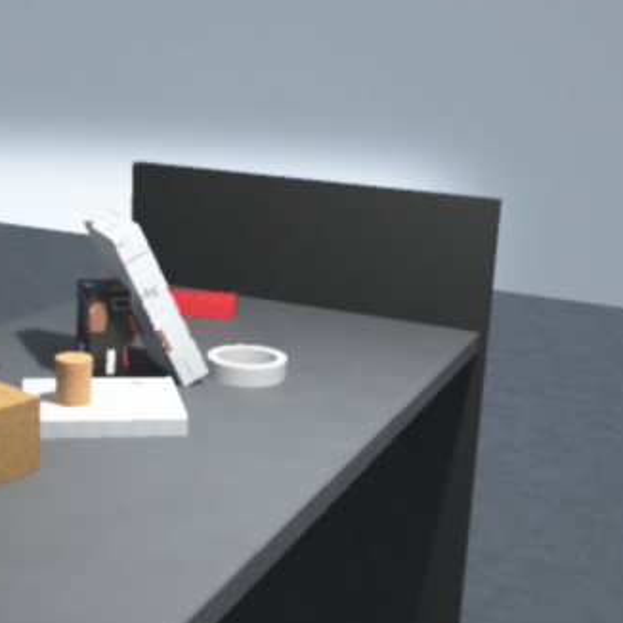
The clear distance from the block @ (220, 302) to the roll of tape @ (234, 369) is 23 cm.
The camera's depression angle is 14°.
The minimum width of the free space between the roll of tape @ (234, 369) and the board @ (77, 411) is 8 cm.
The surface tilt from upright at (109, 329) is 0°.
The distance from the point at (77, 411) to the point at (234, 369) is 24 cm.
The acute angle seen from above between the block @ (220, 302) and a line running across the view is 0°.
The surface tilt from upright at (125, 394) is 88°.
